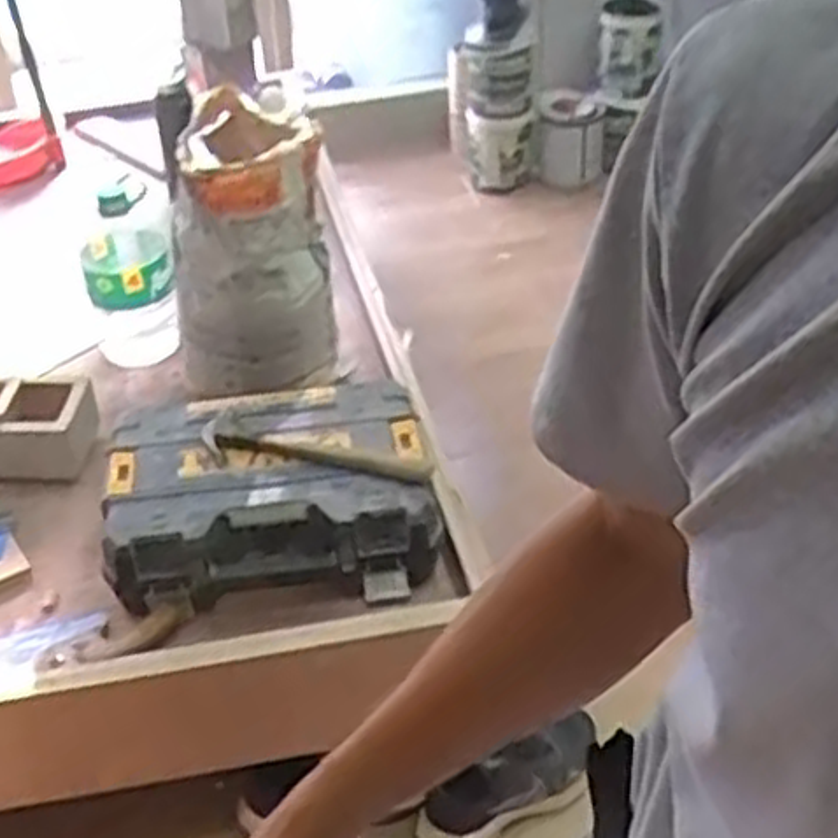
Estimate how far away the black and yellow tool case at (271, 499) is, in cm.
140.9
